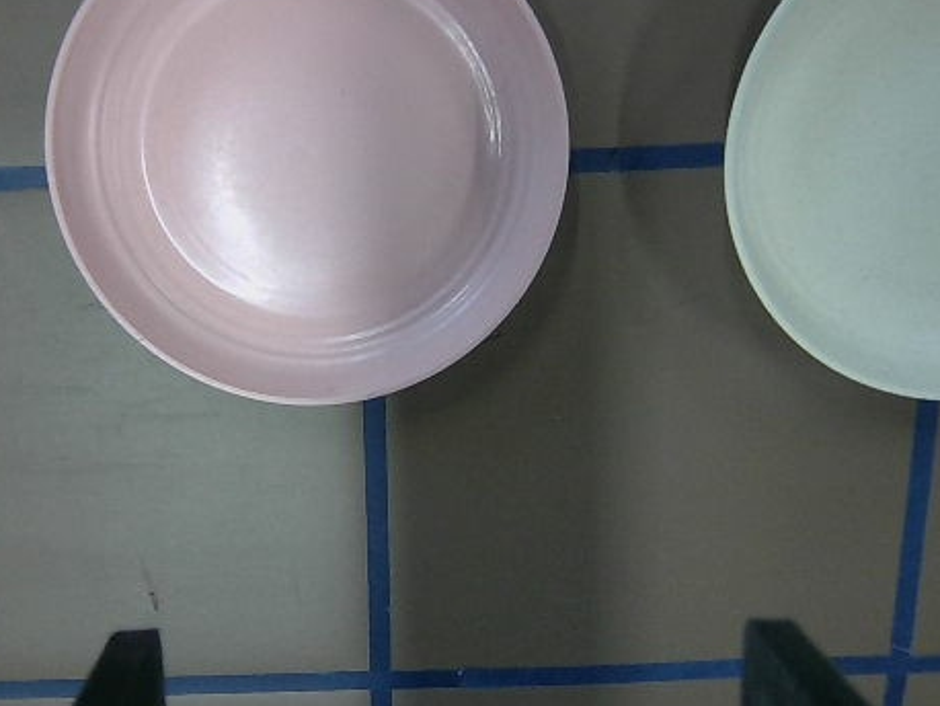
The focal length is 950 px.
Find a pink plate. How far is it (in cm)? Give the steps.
Pixel: (306, 136)
Edge pixels: (46, 143), (567, 143)
Span in pixels = 567 − 46 = 521 px
Actual span ≈ 20.2 cm
Distance from the camera = focal length × actual span / span in pixels = 950 × 20.2 / 521 = 36.8 cm
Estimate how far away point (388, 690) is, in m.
0.451
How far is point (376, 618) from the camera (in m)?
0.443
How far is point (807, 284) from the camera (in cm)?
39.1
